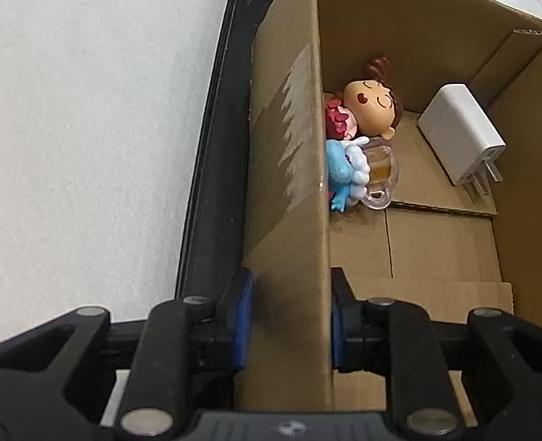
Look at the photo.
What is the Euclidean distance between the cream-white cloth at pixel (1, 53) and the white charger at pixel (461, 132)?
Estimated: 273 millimetres.
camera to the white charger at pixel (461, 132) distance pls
Roughly 256 millimetres.
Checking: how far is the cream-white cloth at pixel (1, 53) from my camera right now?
Roughly 245 millimetres.
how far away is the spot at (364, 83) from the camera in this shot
That's 246 millimetres.
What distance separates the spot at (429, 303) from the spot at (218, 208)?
roughly 114 millimetres
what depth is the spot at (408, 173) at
266 millimetres from the camera.
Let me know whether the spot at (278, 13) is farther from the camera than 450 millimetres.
no
